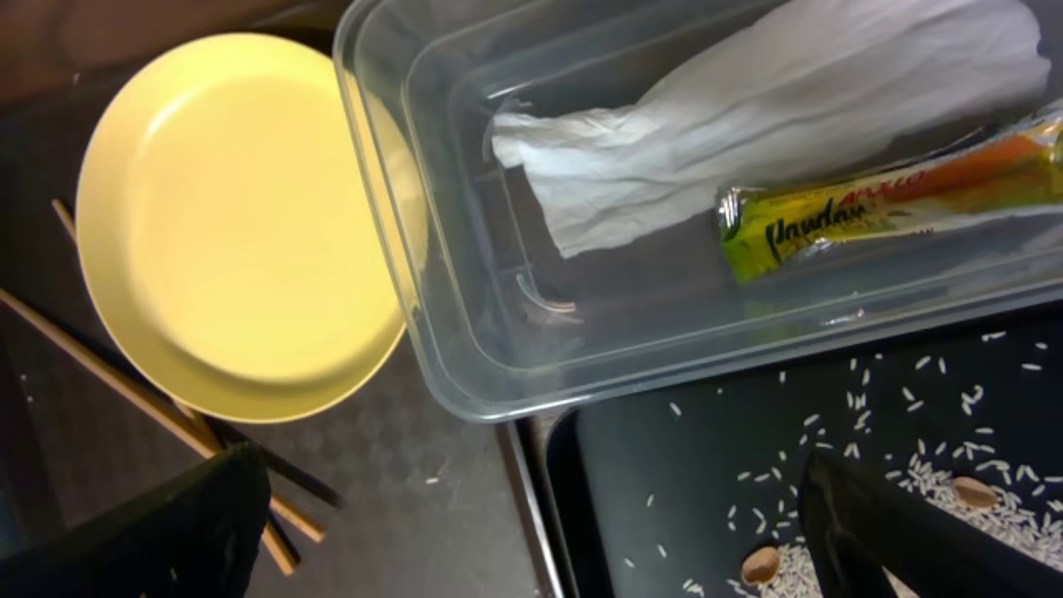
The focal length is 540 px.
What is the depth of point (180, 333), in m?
0.29
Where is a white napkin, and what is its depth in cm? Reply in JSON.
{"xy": [851, 72], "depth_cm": 21.1}
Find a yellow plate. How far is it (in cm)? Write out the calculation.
Position in the image: (235, 266)
Endpoints: (174, 51), (279, 421)
Apparent size = √((279 - 174)² + (421 - 51)²) = 385 px
True size ≈ 18.8 cm
Distance = focal length · true size / apparent size = 540 · 18.8 / 385 = 26.4 cm
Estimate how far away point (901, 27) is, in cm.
20.4
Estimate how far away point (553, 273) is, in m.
0.25
